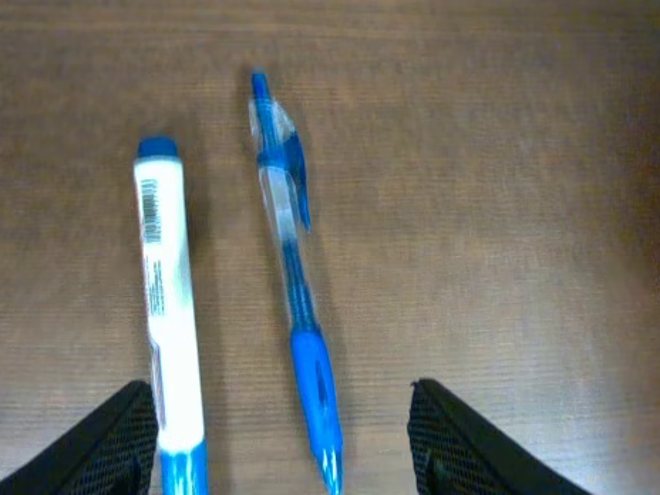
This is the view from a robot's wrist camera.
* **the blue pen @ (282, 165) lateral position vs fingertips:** left by 0.1 centimeters
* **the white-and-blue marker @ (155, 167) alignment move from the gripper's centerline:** left by 4.2 centimeters, up by 2.8 centimeters
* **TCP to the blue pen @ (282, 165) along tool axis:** 8.0 centimeters
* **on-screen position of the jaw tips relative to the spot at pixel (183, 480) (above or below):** above
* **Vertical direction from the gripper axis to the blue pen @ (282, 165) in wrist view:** up
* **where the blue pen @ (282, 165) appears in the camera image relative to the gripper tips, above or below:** above
